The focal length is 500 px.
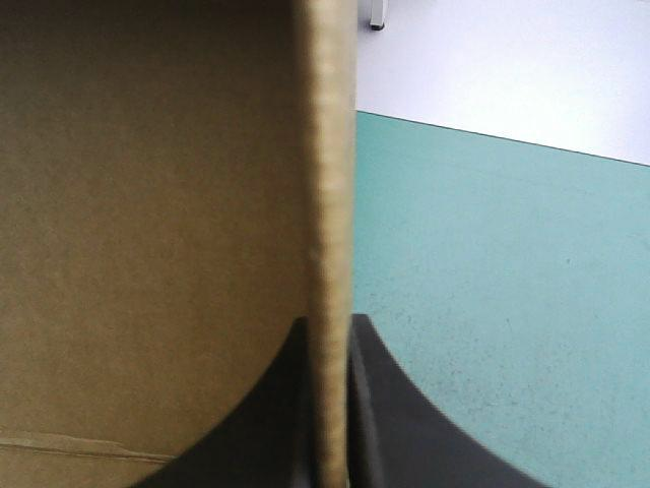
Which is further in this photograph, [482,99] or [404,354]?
[482,99]

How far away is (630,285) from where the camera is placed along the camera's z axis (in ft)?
1.524

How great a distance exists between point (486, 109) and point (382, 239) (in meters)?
0.222

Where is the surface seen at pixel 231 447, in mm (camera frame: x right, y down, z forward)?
(-13, 31, 68)

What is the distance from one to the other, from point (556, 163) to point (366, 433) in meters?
0.546

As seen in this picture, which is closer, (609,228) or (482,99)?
(609,228)

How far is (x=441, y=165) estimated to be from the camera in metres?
0.554

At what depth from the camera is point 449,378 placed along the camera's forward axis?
422mm

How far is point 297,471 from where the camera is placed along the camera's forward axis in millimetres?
62

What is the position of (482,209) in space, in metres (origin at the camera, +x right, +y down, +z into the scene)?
(0.163, -0.011, 0.518)

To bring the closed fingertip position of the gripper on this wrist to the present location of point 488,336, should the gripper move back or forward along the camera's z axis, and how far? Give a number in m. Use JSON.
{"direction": "forward", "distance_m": 0.319}

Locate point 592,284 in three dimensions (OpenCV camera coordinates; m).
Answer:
(0.247, 0.059, 0.466)

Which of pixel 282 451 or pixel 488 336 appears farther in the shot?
pixel 488 336

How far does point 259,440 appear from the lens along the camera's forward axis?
70 mm

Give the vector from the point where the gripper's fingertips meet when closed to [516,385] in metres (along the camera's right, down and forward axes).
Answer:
(0.157, 0.104, 0.294)

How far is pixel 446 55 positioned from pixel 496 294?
0.338 metres

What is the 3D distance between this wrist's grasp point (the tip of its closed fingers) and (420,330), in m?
0.341

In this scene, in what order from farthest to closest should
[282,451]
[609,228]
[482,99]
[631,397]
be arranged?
[482,99], [609,228], [631,397], [282,451]

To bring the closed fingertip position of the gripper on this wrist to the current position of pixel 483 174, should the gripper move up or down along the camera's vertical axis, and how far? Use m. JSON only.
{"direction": "up", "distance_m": 0.082}

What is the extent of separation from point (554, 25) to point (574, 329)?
16.87 inches

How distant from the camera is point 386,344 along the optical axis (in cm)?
44.2

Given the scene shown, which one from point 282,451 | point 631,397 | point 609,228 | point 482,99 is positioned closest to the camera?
point 282,451

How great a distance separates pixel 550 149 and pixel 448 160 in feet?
0.374

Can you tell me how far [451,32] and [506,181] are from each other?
0.830 ft

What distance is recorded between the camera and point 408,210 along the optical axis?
0.521 meters

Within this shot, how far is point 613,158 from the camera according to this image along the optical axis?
0.549 m

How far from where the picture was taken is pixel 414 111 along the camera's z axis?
23.65 inches
